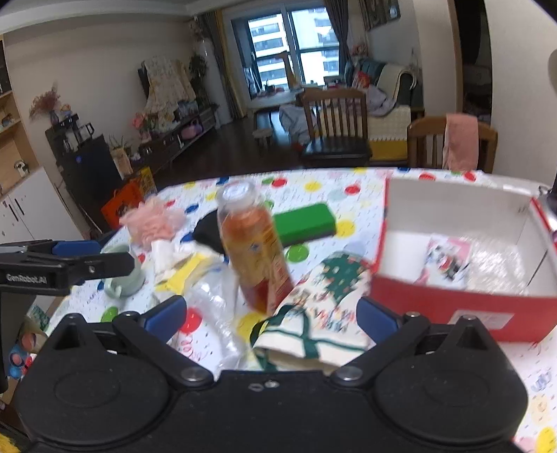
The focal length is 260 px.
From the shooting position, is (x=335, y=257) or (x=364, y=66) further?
(x=364, y=66)

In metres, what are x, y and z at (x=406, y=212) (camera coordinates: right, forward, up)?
(0.213, 0.403, 0.025)

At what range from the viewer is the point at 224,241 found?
0.944ft

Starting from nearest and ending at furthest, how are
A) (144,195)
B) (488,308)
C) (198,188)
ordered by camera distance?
(488,308) < (198,188) < (144,195)

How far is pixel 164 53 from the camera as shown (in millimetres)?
3178

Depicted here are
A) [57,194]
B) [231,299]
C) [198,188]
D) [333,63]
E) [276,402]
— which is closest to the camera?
[276,402]

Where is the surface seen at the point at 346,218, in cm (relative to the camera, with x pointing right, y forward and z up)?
(13.0, 49.6, 1.6)

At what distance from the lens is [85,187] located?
6.004 ft

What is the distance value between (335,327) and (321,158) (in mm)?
1384

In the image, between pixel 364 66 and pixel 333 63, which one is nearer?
pixel 364 66

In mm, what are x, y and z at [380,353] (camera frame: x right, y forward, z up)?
(29, 63, -35)

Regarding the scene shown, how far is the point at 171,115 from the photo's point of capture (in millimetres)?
3339

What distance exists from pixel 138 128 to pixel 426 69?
124.56 inches

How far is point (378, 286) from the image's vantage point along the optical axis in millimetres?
246

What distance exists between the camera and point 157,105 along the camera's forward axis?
3.039 metres

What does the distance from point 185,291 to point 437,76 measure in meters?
2.136

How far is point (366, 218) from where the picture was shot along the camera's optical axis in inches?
19.00

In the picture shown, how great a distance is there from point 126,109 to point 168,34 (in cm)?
179.9

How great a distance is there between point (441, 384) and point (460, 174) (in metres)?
0.670

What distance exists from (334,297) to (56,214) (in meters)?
2.225

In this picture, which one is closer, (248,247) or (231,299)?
(248,247)

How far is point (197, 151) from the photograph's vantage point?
11.624 ft

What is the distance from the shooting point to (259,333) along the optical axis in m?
0.301
